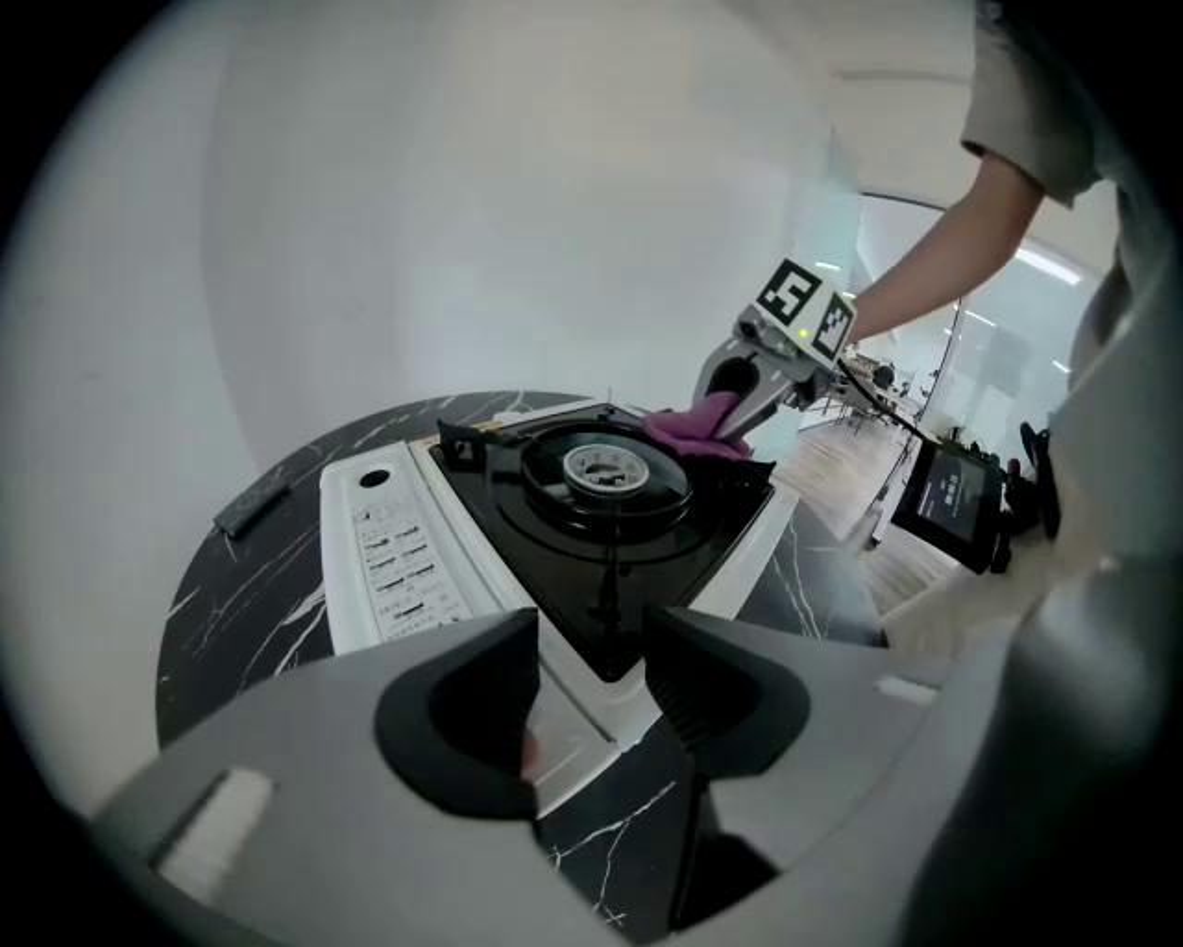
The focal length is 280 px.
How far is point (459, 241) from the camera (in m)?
0.53
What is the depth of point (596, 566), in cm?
14.0
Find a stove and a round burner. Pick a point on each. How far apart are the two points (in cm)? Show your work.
Stove: pixel (564, 515), depth ≈ 16.6 cm
Round burner: pixel (594, 468), depth ≈ 22.8 cm
Offset in the image plane ≈ 3.4 cm
Depth offset = 22.8 - 16.6 = 6.2 cm
Straight-line distance = √(offset in the image plane² + depth offset²) = √(3.4² + 6.2²) = 7.1 cm
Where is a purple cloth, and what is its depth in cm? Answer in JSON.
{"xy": [688, 431], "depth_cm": 26.8}
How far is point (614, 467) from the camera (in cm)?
23.3
